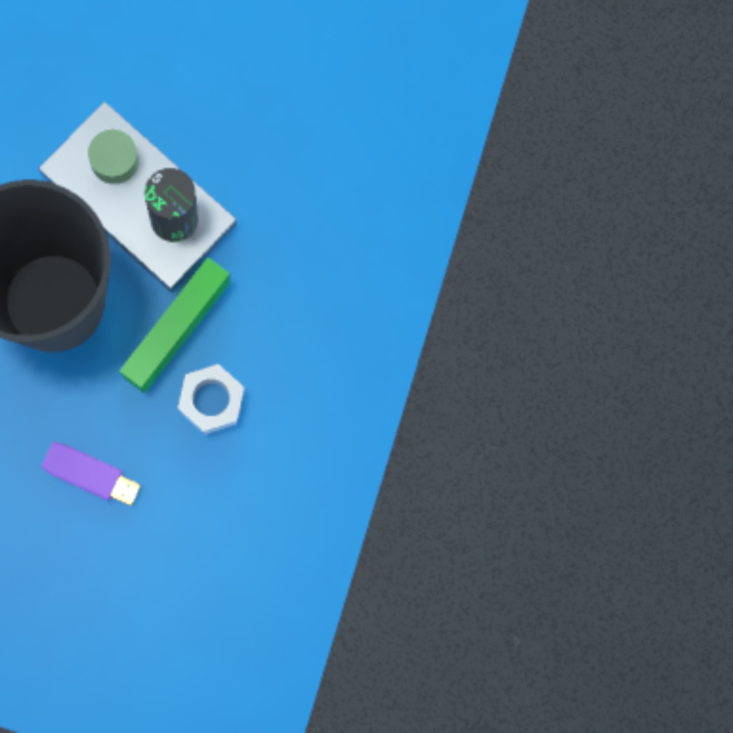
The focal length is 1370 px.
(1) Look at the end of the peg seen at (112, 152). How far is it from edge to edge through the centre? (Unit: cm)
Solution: 2.7 cm
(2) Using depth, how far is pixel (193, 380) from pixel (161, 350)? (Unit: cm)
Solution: 2.4 cm
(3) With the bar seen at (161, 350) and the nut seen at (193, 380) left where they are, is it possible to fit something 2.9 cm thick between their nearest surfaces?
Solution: no
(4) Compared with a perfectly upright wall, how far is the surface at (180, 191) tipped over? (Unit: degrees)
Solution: 90 degrees
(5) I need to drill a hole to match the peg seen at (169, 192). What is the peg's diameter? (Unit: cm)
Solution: 2.7 cm
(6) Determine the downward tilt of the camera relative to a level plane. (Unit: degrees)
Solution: 79 degrees
